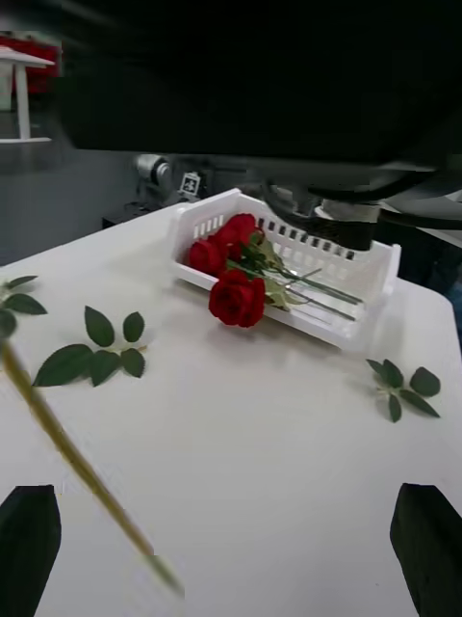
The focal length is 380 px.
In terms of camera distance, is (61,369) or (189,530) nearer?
(189,530)

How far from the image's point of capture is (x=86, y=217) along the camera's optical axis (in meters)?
2.756

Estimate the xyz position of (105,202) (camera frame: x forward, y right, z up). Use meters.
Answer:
(3.067, -1.006, 0.862)

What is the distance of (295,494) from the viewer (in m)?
0.372

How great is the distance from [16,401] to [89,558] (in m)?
0.183

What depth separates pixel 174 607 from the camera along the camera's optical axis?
0.897 feet

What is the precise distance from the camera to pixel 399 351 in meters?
0.638

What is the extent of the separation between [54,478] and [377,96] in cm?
37.3

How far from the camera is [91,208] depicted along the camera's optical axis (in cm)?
291.4

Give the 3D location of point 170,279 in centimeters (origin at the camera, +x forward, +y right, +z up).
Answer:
(67.8, -10.4, 5.3)

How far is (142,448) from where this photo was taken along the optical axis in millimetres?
378

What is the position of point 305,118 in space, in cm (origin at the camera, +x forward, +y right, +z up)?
(8.5, 1.7, 4.3)

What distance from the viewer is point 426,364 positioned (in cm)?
62.2

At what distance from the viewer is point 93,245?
0.726m

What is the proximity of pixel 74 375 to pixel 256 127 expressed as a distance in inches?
16.23

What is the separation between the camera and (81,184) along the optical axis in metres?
3.309

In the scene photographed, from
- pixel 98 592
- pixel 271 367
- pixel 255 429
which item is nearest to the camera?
pixel 98 592

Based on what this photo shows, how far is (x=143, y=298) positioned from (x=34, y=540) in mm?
527

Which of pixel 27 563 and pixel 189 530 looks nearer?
pixel 27 563

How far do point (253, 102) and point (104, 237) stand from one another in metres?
0.728

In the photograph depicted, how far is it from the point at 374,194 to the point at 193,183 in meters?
1.872

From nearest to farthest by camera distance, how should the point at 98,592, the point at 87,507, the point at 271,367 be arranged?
the point at 98,592
the point at 87,507
the point at 271,367

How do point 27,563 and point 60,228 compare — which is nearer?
point 27,563
